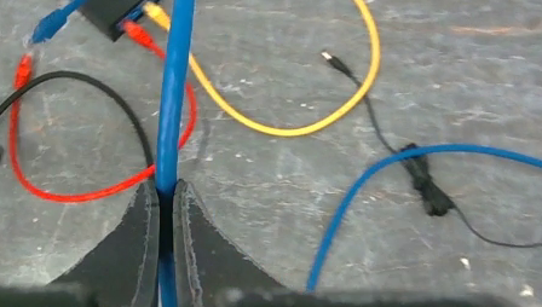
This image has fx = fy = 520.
Operator: which of pixel (238,74) and pixel (183,224) does the camera see from farther away
Robot: Pixel (238,74)
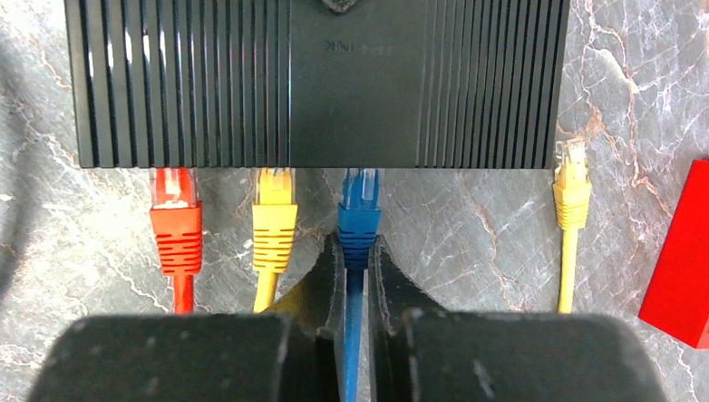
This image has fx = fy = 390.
Operator: which of pixel (613,230) and pixel (331,171) does the camera see from farther away
Robot: Pixel (613,230)
